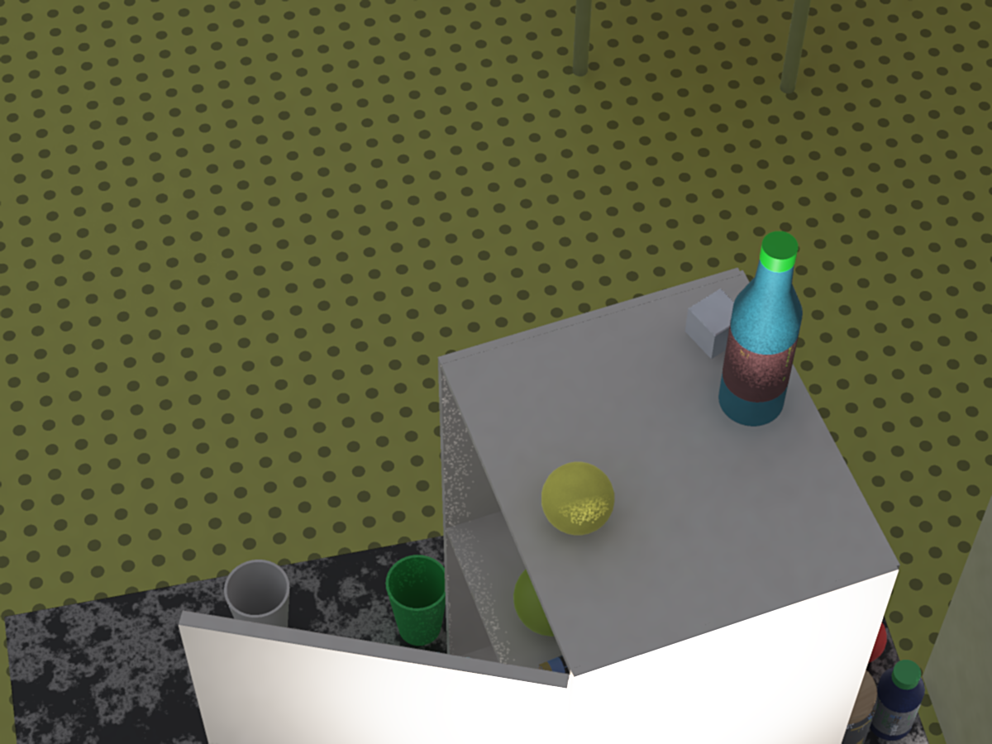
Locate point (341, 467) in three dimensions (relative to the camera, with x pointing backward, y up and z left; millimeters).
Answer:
(-3493, -154, 250)

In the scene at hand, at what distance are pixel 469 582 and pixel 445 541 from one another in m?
0.07

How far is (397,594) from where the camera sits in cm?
248.8

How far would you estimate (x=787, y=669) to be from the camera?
6.450 ft

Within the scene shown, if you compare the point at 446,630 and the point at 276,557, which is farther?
the point at 276,557

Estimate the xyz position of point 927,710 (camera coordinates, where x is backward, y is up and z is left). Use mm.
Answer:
(-3259, -510, -650)

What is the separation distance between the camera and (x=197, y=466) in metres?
3.49

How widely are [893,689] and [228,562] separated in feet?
4.38

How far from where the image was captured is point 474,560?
2222mm

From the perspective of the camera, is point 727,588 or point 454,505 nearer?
point 727,588

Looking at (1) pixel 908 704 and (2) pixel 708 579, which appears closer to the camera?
(2) pixel 708 579

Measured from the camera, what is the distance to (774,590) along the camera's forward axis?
186.2cm

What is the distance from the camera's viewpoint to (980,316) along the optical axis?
3.67 m

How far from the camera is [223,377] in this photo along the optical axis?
3.59m

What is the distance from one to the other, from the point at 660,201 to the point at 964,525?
79.7cm

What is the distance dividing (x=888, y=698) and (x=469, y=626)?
1.550 ft

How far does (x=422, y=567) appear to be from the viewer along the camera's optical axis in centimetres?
247.3
